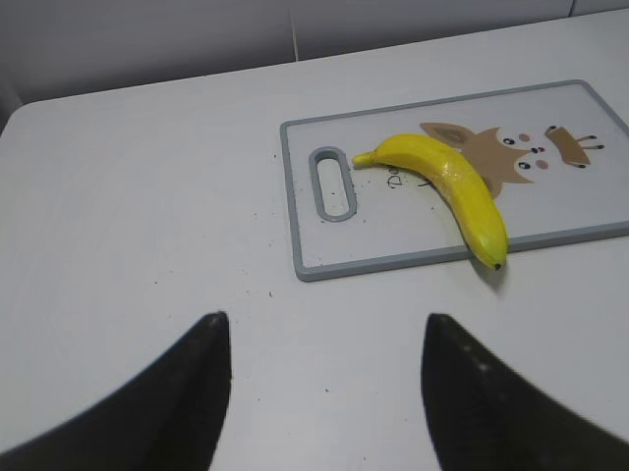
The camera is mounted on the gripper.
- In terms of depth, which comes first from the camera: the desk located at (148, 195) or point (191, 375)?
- Point (191, 375)
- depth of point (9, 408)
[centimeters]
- Around 37.3cm
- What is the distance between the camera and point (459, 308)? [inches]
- Around 15.5in
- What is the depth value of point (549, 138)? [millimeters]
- Around 512mm
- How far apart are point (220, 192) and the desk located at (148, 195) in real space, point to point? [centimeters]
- Around 7.9cm
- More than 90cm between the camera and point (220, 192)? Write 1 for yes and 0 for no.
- 0
